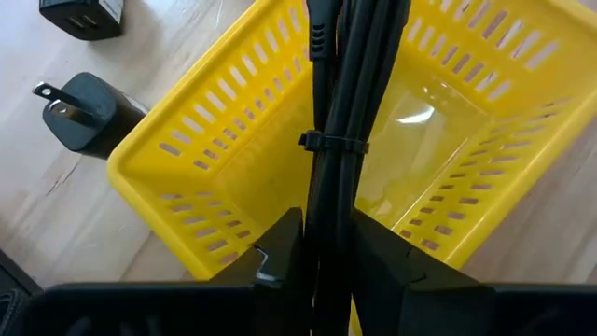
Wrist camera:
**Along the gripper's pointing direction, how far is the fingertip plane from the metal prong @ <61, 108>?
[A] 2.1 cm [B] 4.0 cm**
B

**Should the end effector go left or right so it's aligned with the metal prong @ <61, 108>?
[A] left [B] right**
A

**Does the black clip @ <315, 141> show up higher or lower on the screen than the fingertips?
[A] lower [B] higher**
B

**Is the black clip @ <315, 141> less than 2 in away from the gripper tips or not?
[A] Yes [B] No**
A

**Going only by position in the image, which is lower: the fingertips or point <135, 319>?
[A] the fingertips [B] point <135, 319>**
B

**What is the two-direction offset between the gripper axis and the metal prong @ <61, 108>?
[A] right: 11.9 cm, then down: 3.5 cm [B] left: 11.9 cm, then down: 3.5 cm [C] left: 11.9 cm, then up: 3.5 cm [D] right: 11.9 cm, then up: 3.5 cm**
C

